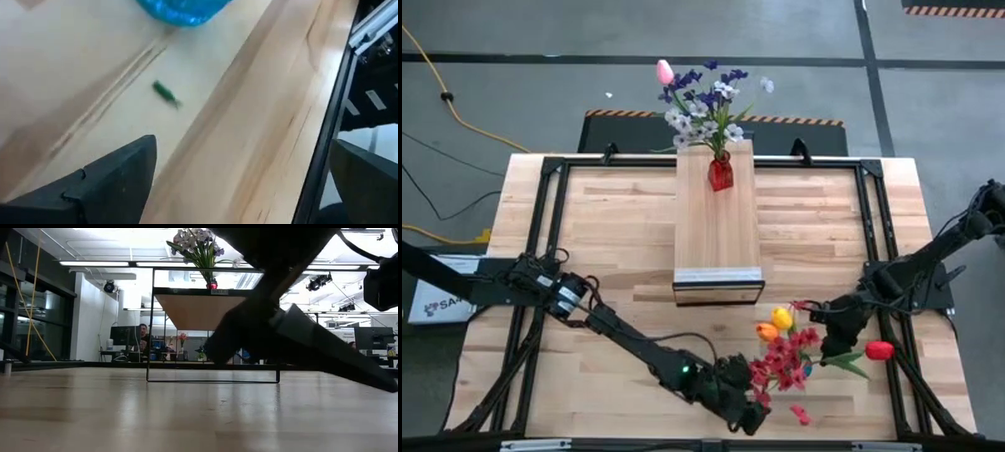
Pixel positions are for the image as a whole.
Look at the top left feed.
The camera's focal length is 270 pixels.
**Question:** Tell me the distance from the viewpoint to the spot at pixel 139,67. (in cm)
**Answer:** It's 13.8 cm away.

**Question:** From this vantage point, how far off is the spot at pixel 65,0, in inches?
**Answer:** Looks like 5.0 in.

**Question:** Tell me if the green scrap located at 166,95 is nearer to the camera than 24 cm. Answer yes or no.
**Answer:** Yes.

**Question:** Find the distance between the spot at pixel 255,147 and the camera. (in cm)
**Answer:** Maybe 16.7 cm.

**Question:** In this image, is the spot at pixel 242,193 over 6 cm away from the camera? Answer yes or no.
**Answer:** Yes.

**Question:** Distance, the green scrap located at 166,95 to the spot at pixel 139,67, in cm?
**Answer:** Estimated: 1.9 cm.

